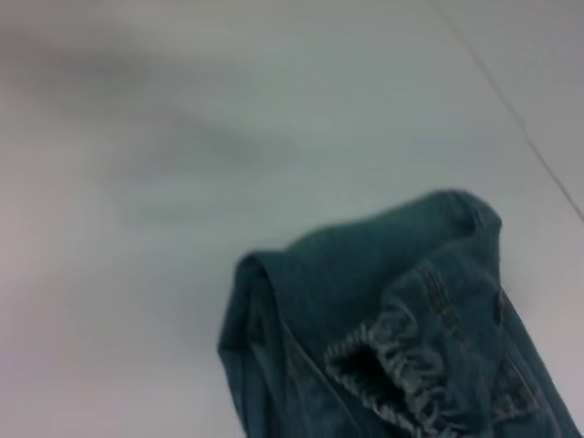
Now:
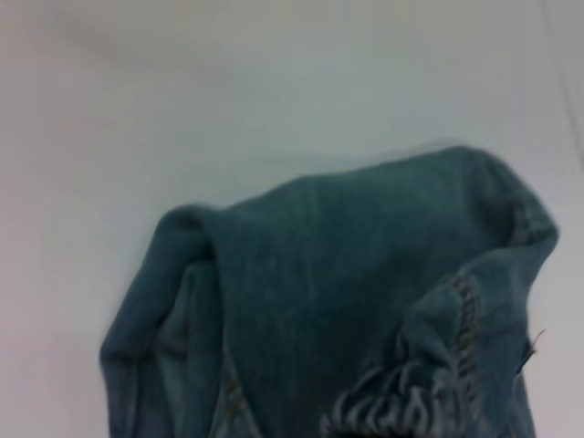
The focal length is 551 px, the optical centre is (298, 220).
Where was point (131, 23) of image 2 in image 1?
[205, 168]
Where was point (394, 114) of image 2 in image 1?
[386, 180]
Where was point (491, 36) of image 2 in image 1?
[453, 111]
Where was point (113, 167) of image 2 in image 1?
[209, 249]
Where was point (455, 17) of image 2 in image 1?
[420, 107]
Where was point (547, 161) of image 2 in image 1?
[521, 185]
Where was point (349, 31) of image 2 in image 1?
[341, 137]
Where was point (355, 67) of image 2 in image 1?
[350, 158]
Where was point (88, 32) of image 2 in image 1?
[182, 180]
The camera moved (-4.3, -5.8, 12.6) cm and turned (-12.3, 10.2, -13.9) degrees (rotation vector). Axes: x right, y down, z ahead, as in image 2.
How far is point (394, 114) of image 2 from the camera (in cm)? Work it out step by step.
Same point in image 1: (386, 180)
Lens distortion: small
With the camera's turn undone = (386, 180) rotated by (12.3, -10.2, 13.9) degrees = (311, 71)
Shift in x = 311 − 394 = -83 px
Pixels from centre = 311 − 298 = 13 px
Depth = (focal length × move right − pixels from centre × move ahead) / shift = (551 × (-4.3) − 13 × 12.6) / (-83) = (-2369.3 − 163.8) / (-83) = -2533.1 / (-83) = 30.5 cm
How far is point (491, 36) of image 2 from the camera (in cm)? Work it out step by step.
Same point in image 1: (453, 111)
Lens distortion: small
With the camera's turn undone = (453, 111) rotated by (12.3, -10.2, 13.9) degrees = (394, 19)
Shift in x = 394 − 491 = -97 px
Pixels from centre = 394 − 298 = 96 px
Depth = (focal length × move right − pixels from centre × move ahead) / shift = (551 × (-4.3) − 96 × 12.6) / (-97) = (-2369.3 − 1209.6) / (-97) = -3578.9 / (-97) = 36.9 cm
